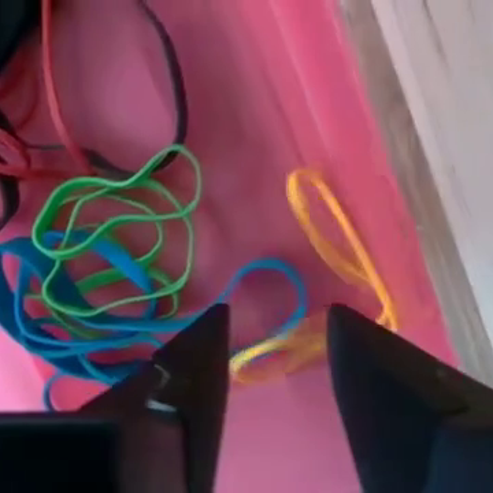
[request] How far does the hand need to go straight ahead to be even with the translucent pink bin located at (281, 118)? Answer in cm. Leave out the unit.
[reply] 8.8
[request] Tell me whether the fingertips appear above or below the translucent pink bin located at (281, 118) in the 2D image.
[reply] below
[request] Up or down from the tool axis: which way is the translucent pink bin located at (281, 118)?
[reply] up
